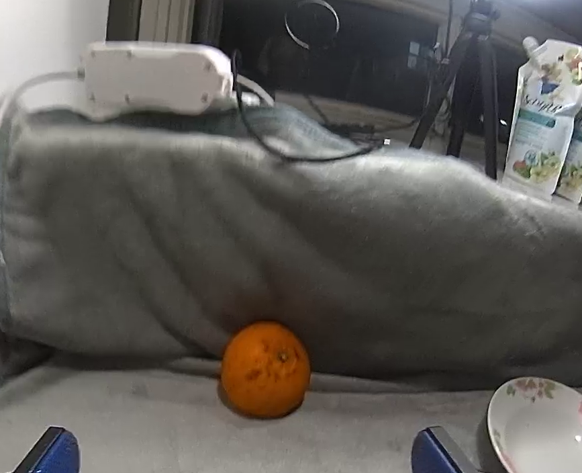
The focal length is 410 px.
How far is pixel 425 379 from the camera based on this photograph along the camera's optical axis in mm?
356

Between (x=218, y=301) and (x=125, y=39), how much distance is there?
31.15 inches

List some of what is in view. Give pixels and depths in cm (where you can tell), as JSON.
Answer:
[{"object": "power strip", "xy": [157, 78], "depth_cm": 29.1}, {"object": "flowered white plate", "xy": [561, 461], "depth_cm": 27.2}, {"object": "blanket-covered ledge", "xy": [321, 242], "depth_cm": 29.3}, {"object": "ring light tripod", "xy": [476, 88]}]

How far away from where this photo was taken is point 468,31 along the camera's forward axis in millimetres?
383

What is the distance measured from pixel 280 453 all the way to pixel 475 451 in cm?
16.8

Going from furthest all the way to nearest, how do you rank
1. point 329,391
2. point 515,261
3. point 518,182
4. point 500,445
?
point 518,182 → point 329,391 → point 515,261 → point 500,445

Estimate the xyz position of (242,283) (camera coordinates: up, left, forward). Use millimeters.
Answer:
(-34, 36, 303)

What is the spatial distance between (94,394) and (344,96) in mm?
993

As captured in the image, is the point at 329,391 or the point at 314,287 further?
the point at 329,391

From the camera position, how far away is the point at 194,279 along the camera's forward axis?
304 millimetres

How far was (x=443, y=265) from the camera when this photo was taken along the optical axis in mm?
303

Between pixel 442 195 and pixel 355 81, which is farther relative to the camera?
pixel 355 81

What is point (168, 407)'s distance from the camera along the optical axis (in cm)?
28.4

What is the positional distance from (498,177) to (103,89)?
53.7cm

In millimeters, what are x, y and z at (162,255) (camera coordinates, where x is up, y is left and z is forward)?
(-13, 96, 298)

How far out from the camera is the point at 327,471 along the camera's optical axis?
9.98 inches

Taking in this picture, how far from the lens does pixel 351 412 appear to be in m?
0.314

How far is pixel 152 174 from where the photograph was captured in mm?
279
